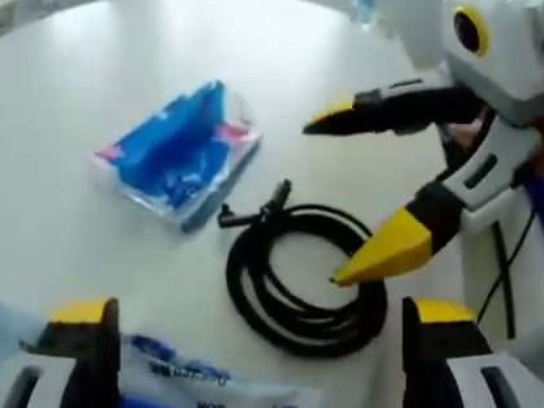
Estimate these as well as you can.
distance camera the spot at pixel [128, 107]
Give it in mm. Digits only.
264
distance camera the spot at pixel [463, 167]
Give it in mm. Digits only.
112
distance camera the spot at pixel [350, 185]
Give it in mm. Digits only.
253
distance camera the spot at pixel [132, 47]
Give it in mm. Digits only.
386
